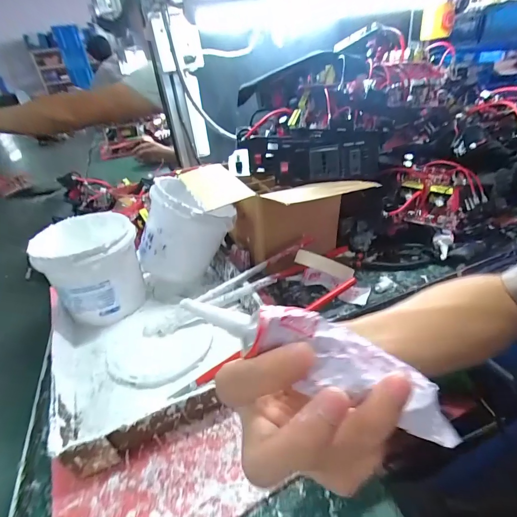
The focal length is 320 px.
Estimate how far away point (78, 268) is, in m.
0.39
